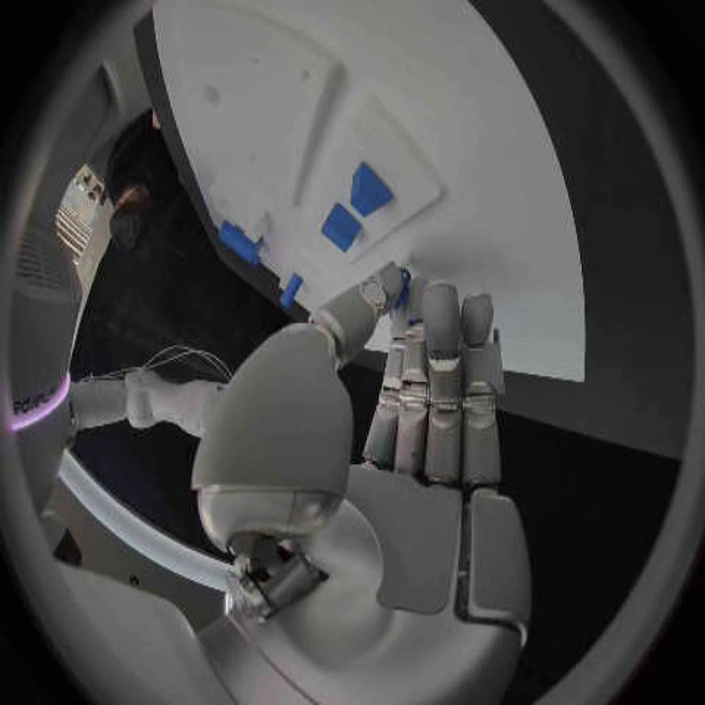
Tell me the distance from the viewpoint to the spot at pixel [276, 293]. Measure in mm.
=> roughly 525 millimeters
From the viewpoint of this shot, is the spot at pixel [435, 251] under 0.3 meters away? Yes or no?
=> yes
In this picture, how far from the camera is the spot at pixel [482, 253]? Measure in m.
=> roughly 0.10 meters
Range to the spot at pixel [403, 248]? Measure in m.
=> roughly 0.13 meters
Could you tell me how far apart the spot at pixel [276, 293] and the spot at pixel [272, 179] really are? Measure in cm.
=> roughly 43 centimeters
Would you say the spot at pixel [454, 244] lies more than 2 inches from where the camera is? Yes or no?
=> yes
